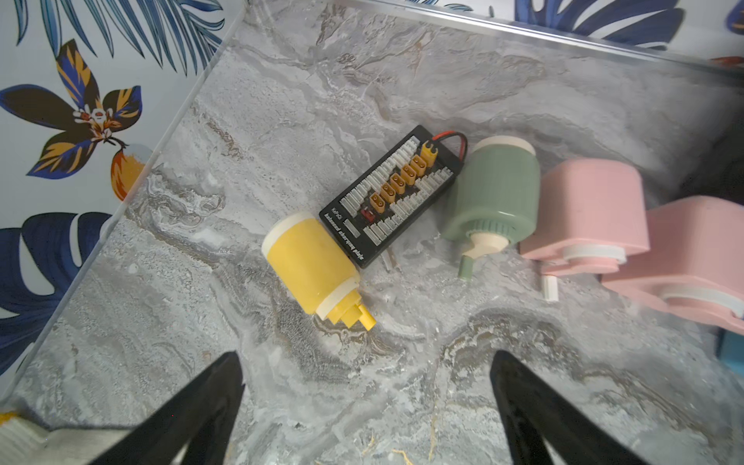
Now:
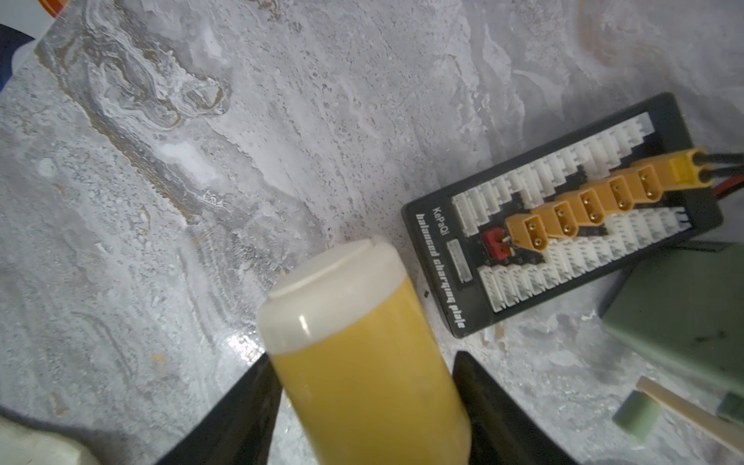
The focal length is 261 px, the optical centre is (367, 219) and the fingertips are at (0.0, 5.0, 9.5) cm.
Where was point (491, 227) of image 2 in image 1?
[362, 208]
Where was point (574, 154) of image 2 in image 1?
[389, 163]
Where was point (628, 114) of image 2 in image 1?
[406, 139]
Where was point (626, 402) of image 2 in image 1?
[460, 265]
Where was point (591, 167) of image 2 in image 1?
[399, 166]
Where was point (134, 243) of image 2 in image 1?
[184, 290]
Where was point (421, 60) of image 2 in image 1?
[313, 151]
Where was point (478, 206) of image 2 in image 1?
[353, 201]
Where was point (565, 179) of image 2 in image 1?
[389, 175]
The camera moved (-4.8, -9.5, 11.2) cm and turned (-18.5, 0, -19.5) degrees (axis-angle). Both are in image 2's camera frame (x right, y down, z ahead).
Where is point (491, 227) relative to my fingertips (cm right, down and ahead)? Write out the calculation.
Same point in image 1: (362, 208)
Lens distortion: small
Corrected for the turn = (362, 208) rotated by (18.5, 0, 19.5) degrees = (381, 120)
Disparity in x = 381 - 491 = -110 px
Pixels from centre = 381 - 367 = 14 px
Depth = (focal length × move right - pixels from centre × move ahead) / disparity = (261 × (-4.8) - 14 × 11.2) / (-110) = (-1252.8 - 156.8) / (-110) = -1409.6 / (-110) = 12.8 cm
Right of the camera = (x - centre x) × depth / focal length = (491 - 367) × 12.8 / 261 = 6.1 cm
Down from the camera = (y - centre y) × depth / focal length = (227 - 219) × 12.8 / 261 = 0.4 cm
From the fingertips = (right, down, depth) - fingertips = (6.1, 0.4, 12.8) - (0.0, 5.0, 9.5) = (6.1, -4.6, 3.3) cm
Between the fingers? no
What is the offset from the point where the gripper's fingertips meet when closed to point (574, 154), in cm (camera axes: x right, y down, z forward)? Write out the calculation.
Same point in image 1: (389, 163)
Lens distortion: small
Corrected for the turn = (389, 163) rotated by (18.5, 0, 19.5) degrees = (427, 79)
Disparity in x = 427 - 574 = -147 px
Pixels from centre = 427 - 367 = 60 px
Depth = (focal length × move right - pixels from centre × move ahead) / disparity = (261 × (-4.8) - 60 × 11.2) / (-147) = (-1252.8 - 672) / (-147) = -1924.8 / (-147) = 13.1 cm
Right of the camera ≈ 10.5 cm
Down from the camera ≈ -3.1 cm
From the fingertips = (right, down, depth) - fingertips = (10.5, -3.1, 13.1) - (0.0, 5.0, 9.5) = (10.5, -8.1, 3.6) cm
Between the fingers? no
